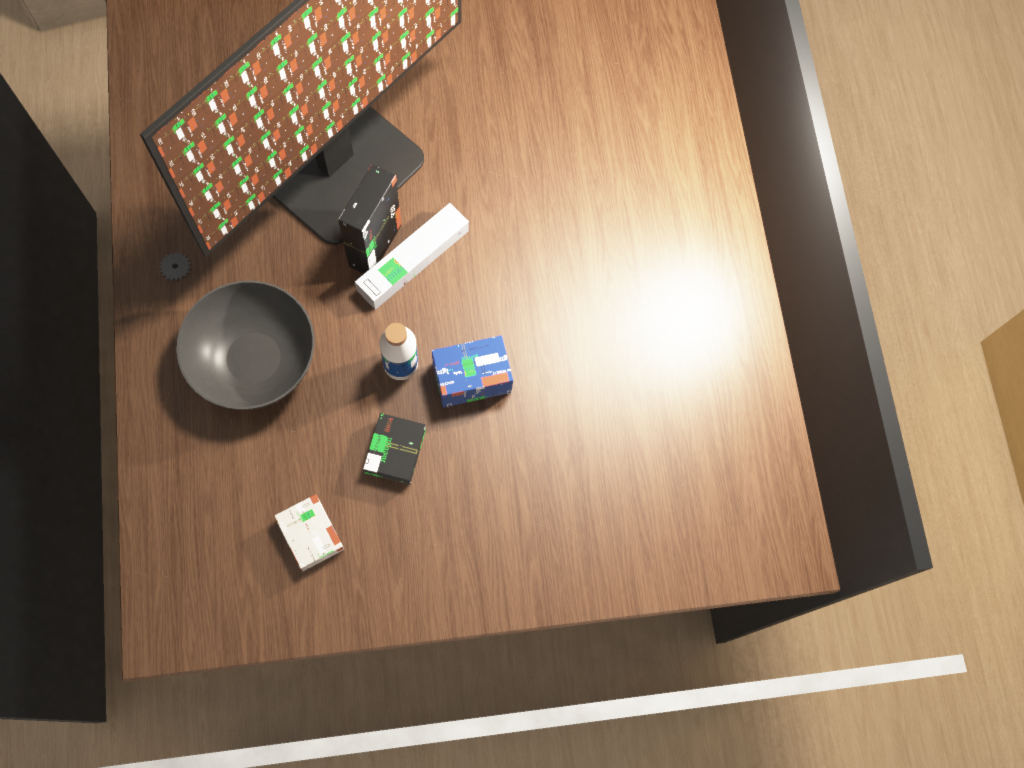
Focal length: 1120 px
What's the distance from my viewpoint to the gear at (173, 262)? 172 cm
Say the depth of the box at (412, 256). 171 cm
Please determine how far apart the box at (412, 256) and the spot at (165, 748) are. 123 cm
